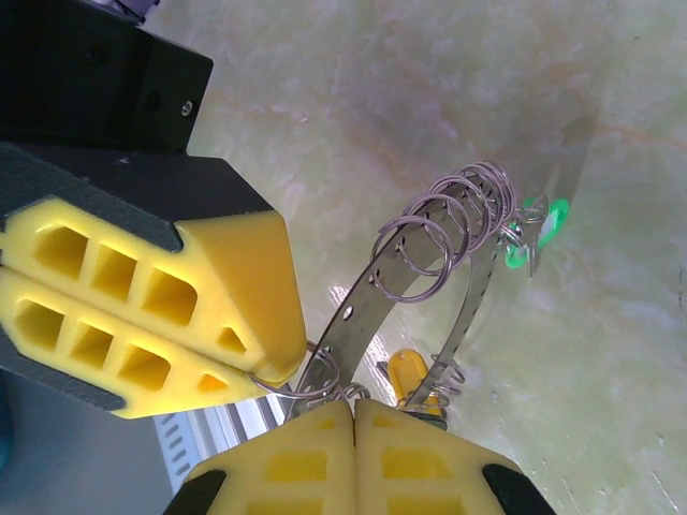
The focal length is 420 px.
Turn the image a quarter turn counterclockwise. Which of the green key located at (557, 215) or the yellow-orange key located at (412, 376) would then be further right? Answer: the yellow-orange key
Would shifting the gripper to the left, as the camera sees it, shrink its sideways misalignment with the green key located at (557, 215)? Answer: no
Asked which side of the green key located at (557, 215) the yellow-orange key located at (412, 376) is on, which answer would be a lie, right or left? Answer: right
